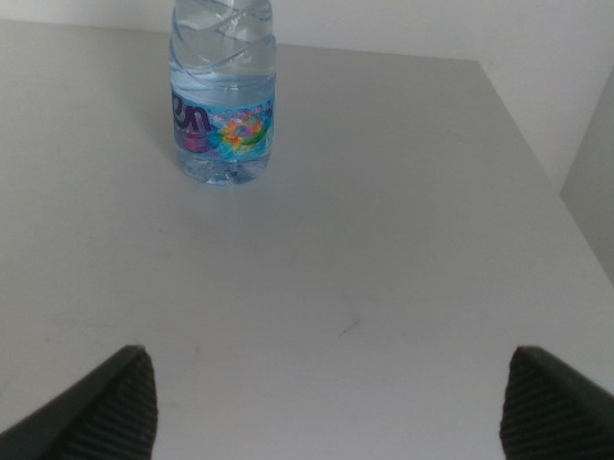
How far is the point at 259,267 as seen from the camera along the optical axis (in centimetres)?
32.2

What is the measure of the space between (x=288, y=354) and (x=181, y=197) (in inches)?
5.60

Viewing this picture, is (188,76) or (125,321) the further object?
(188,76)

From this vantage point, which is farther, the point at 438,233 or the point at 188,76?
the point at 438,233

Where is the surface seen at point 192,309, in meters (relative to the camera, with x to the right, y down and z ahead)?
(-0.058, 0.040, 0.291)

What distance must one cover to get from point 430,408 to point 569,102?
49.0 centimetres

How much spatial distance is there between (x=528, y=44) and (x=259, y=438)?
511mm

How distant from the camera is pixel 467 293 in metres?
0.324

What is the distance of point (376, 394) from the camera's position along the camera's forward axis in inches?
10.27

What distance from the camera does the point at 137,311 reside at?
0.286m

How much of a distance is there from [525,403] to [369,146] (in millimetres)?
353

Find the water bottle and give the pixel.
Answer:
[223, 102]

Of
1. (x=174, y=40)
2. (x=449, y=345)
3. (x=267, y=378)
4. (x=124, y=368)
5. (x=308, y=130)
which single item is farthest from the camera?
(x=308, y=130)

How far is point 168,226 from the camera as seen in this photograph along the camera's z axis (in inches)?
13.45

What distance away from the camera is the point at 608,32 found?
0.587 meters

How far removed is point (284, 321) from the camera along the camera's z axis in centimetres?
29.2

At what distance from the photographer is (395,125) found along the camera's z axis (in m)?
0.479

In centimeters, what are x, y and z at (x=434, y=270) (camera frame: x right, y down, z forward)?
(7.4, 2.3, 33.7)
